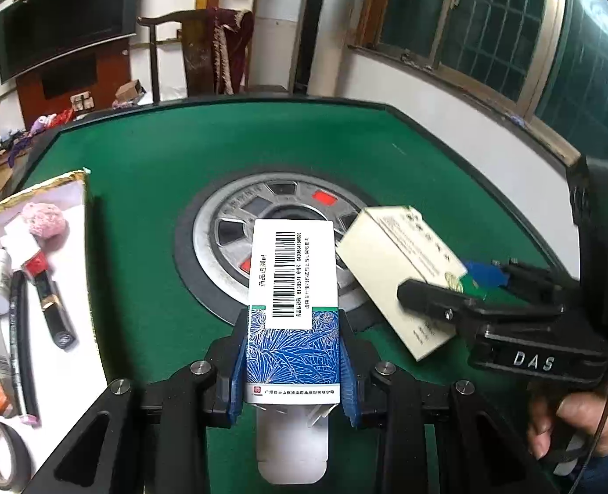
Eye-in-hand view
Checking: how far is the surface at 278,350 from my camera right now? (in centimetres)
9.1 cm
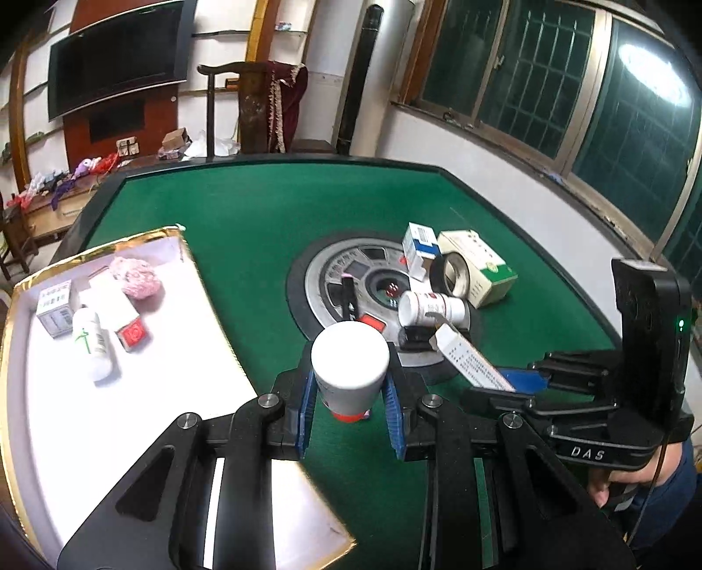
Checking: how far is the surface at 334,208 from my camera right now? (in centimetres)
41.6 cm
